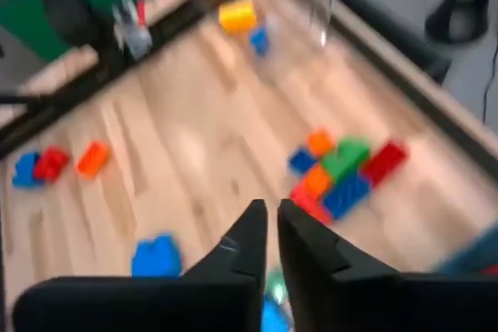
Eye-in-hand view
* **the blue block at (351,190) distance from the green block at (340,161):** 3.9 cm
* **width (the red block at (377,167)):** 2.9 cm
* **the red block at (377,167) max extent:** 5.9 cm
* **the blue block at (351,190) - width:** 3.3 cm
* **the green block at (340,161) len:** 6.2 cm
